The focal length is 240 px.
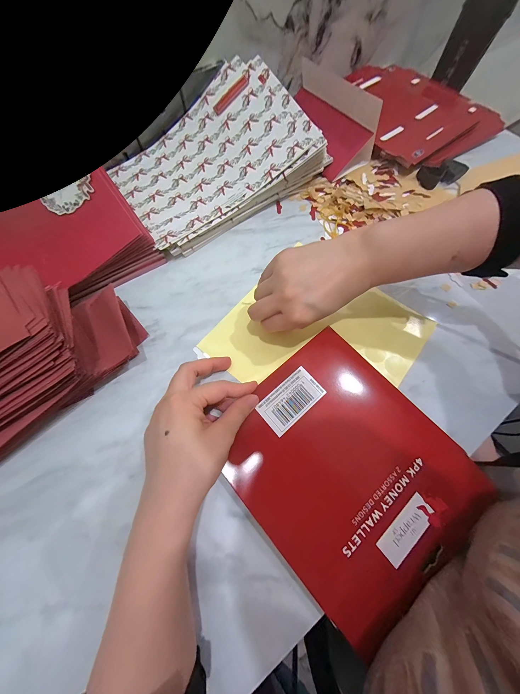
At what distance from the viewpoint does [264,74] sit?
342 millimetres

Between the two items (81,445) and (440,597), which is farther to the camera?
(81,445)

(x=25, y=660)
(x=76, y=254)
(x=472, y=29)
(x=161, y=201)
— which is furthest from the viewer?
(x=472, y=29)

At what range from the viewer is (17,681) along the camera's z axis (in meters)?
0.188

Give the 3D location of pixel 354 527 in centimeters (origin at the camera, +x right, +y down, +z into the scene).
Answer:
(8.5, 16.3, 21.5)

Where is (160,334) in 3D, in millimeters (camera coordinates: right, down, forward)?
(-124, -15, 298)

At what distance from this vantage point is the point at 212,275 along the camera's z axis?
1.084 feet

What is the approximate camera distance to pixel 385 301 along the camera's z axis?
320mm

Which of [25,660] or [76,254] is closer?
[25,660]

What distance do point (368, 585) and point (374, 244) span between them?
291 mm

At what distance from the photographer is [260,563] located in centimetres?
21.4

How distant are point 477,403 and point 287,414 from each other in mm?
216

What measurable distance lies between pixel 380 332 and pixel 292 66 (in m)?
0.497

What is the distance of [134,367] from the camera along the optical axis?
28.4cm

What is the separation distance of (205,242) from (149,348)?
0.173 metres

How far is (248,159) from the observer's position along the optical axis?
0.342m

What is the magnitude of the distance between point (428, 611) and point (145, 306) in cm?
39.6

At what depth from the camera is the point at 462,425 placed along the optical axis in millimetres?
258

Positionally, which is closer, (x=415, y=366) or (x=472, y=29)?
(x=415, y=366)

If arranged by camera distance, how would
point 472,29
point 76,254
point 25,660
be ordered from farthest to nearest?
point 472,29
point 76,254
point 25,660

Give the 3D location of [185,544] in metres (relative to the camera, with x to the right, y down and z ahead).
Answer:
(-0.052, 0.138, 0.167)

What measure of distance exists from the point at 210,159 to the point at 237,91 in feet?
0.324

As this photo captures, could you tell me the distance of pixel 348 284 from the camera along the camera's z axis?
0.222 meters
